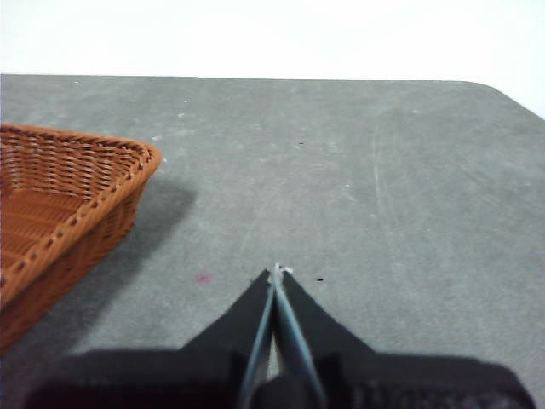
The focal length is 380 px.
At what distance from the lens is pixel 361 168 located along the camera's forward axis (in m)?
0.44

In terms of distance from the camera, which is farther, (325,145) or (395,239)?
(325,145)

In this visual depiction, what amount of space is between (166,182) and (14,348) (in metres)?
0.20

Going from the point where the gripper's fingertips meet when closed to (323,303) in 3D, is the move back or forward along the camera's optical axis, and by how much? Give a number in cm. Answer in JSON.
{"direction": "forward", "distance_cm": 13.7}

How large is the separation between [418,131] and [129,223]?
1.301ft

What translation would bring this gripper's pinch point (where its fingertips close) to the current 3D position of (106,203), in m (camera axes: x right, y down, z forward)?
(-0.114, -0.026, 0.122)

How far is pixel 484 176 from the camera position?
1.407ft

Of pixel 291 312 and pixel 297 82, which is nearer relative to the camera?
pixel 291 312

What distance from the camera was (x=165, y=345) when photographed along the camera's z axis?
0.24 metres

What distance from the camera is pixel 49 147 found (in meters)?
0.33

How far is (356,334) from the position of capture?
25.1cm

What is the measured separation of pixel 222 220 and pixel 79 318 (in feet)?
0.45

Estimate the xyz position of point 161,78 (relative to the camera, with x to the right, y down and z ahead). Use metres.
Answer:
(-0.216, -0.229, 0.707)

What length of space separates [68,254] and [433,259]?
0.27 m

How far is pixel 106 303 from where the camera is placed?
263mm

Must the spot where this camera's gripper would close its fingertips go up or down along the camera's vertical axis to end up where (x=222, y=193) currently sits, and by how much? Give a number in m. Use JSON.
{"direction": "up", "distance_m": 0.035}

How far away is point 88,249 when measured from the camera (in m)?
0.27

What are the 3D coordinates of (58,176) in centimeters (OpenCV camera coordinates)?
(-19.5, -2.3, 34.1)

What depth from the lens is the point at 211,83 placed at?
69.4 centimetres

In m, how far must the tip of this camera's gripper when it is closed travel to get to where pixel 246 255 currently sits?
0.18

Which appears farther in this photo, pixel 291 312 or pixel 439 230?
pixel 439 230

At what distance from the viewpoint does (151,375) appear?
0.05 m

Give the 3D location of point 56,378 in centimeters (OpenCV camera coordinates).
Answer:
(-3.0, 2.4, 5.2)

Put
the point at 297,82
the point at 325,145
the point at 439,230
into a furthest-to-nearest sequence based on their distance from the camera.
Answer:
the point at 297,82
the point at 325,145
the point at 439,230

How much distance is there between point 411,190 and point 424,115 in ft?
0.77

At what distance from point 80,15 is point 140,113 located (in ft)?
0.83

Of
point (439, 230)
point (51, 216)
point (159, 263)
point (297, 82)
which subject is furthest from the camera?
point (297, 82)
